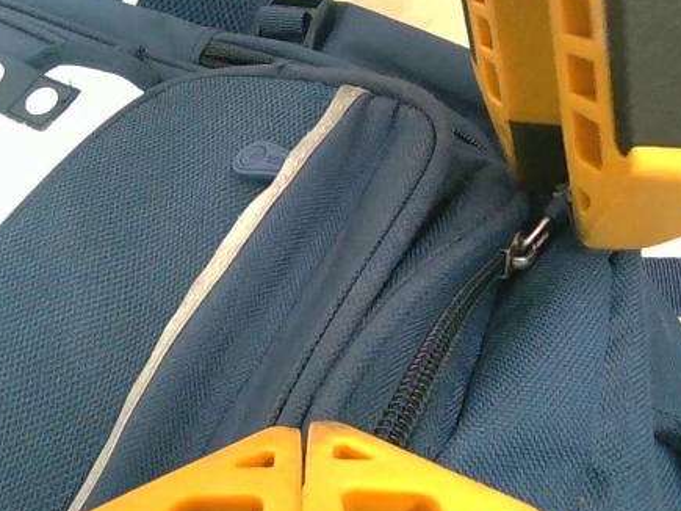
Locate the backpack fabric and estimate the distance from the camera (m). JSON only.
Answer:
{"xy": [113, 326], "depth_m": 0.150}

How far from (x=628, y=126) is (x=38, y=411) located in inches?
5.30

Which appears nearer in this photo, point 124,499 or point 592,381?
point 124,499

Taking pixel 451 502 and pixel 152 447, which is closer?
pixel 451 502

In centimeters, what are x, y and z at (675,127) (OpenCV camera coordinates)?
(4.7, -1.8, 8.8)

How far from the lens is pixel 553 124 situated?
5.79 inches

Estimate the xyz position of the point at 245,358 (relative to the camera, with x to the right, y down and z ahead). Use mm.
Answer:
(-23, 25, 147)

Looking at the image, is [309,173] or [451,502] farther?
[309,173]

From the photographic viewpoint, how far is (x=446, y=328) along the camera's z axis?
13.6cm

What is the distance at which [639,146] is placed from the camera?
0.292 ft

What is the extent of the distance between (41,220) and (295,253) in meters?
0.071

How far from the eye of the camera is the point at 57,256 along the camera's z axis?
15.7 cm

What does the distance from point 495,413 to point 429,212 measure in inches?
1.91

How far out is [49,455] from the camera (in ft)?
0.451

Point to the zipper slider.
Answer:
(526, 240)

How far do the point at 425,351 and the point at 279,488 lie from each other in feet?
0.215

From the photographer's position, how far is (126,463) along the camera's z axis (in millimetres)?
134

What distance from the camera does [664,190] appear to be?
9.5 cm

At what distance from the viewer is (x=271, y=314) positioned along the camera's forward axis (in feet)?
0.496
